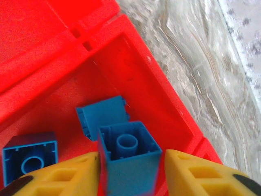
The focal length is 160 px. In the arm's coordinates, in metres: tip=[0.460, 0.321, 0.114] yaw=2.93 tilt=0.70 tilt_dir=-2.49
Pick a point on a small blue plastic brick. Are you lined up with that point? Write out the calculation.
Small blue plastic brick: pixel (122, 144)
Going straight down, the gripper lands at: (132, 158)
Offset right in the picture: about -0.004 m
Offset up in the picture: about 0.007 m
Picture right, in the arm's axes = (cos(yaw), sin(yaw)) = (cos(2.93), sin(2.93)) = (-0.978, 0.210)
Picture up, in the arm's axes = (-sin(yaw), cos(yaw)) = (-0.210, -0.978)
Move = offset right * picture right + offset up * picture up = -0.004 * (-0.978, 0.210) + 0.007 * (-0.210, -0.978) = (0.002, -0.008) m
Goal = tip + move = (0.460, 0.321) + (0.002, -0.008) = (0.462, 0.313) m
Distance to move = sqrt(0.002^2 + (-0.008)^2) = 0.008 m
Lined up (within 0.02 m)? 0.008 < 0.02, so yes
